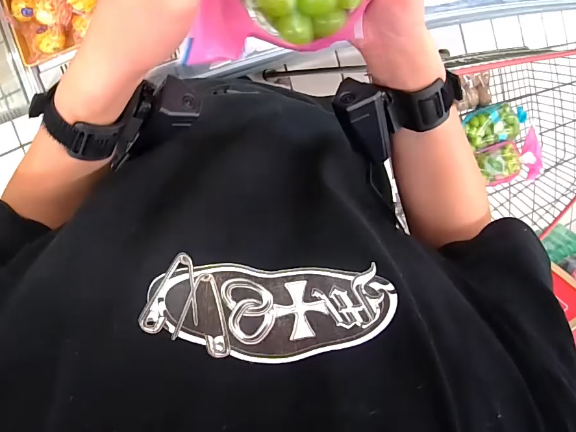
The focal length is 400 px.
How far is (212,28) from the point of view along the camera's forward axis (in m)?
0.207

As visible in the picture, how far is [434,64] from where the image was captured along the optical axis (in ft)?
0.859

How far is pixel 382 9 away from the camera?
0.730 ft

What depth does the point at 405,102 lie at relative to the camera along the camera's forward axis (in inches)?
11.28

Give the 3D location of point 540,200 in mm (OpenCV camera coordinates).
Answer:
(723, -39, 957)

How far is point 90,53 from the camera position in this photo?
0.175m

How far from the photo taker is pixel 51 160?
0.232 meters

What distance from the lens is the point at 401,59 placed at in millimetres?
254

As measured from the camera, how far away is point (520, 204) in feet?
3.195

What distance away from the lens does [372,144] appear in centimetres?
30.2
